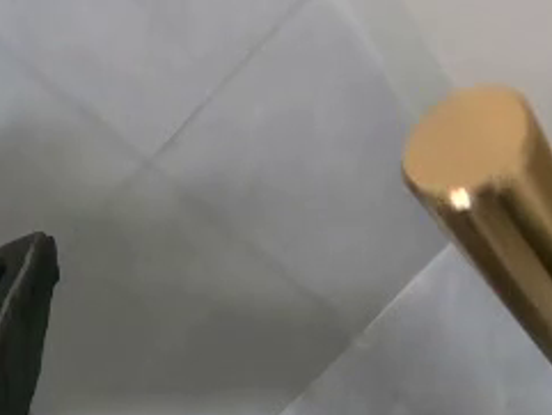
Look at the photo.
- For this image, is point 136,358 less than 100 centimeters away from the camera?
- Yes.
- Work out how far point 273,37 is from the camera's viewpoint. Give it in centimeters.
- 60 centimeters.
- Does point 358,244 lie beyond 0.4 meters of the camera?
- Yes.
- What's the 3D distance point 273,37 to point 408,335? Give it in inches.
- 16 inches.
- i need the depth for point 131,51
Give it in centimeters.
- 56 centimeters.
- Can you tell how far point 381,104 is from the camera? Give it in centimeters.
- 71 centimeters.
